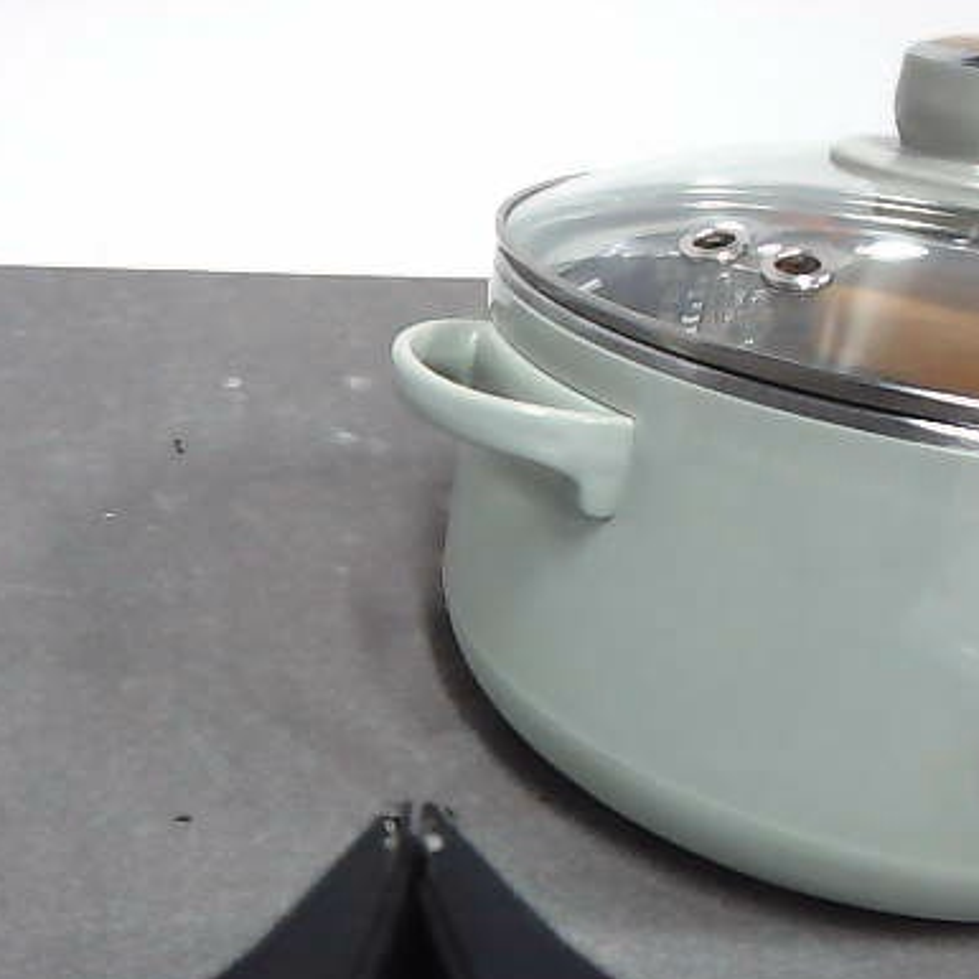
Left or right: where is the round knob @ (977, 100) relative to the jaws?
right
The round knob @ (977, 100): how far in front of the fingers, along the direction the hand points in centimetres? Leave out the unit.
19.1
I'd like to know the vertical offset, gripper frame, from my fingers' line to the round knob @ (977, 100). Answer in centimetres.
up 8.9
